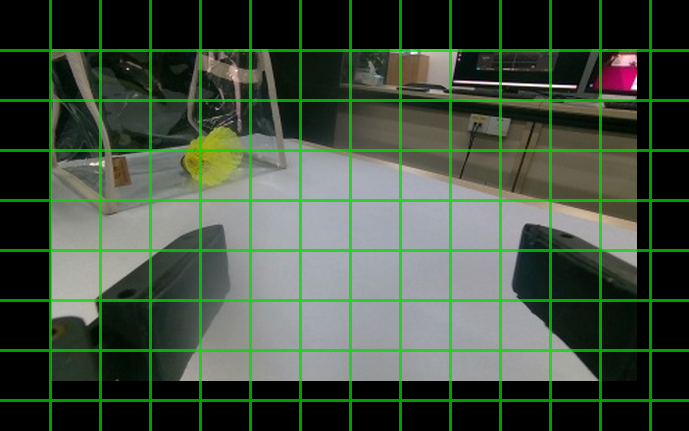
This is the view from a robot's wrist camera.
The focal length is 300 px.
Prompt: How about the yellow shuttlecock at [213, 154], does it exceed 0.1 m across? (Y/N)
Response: N

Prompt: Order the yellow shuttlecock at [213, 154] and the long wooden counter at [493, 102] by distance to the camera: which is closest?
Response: That's the yellow shuttlecock.

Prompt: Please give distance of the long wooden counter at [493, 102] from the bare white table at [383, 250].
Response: It comes to 1.060 m.

